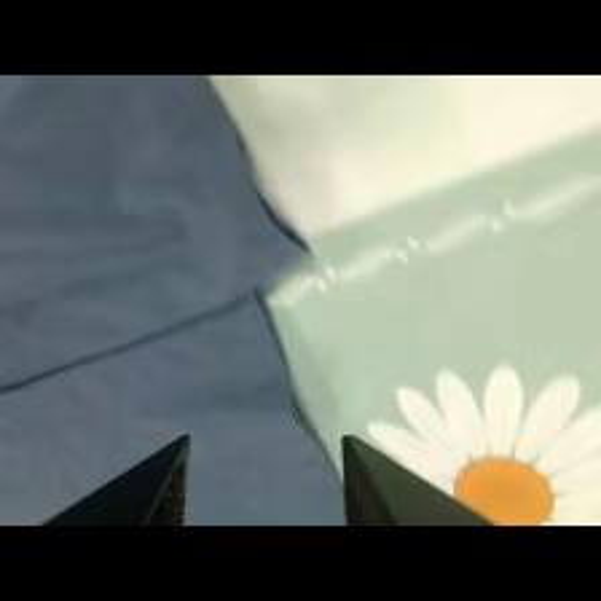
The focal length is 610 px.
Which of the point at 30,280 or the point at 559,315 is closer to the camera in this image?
the point at 559,315

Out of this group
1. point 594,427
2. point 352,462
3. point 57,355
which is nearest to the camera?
point 352,462

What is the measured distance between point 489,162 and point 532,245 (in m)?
0.035

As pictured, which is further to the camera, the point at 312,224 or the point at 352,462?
the point at 312,224

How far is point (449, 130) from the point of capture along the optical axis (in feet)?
0.742

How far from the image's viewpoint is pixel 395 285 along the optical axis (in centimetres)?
25.6

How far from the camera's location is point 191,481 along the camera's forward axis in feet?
1.145

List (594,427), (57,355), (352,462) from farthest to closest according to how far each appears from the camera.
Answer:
(57,355) → (594,427) → (352,462)

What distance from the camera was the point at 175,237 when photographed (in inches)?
11.31

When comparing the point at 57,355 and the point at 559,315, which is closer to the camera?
the point at 559,315

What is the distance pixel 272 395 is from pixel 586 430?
0.447ft

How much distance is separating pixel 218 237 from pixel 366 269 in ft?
0.225

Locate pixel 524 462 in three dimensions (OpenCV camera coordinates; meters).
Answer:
(0.113, 0.055, 0.264)

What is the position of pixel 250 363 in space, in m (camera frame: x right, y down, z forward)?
(-0.005, 0.014, 0.299)

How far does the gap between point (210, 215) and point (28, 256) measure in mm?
114

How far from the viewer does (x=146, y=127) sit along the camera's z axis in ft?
0.887

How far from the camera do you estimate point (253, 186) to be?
0.263 meters

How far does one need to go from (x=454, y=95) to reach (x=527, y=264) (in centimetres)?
6.8

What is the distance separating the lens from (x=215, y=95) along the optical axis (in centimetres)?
25.3

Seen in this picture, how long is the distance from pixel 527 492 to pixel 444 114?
16.4 cm

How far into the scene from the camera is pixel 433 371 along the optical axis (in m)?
0.264

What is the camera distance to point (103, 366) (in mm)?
338

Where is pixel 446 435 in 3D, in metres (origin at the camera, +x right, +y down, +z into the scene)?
(0.083, 0.045, 0.273)
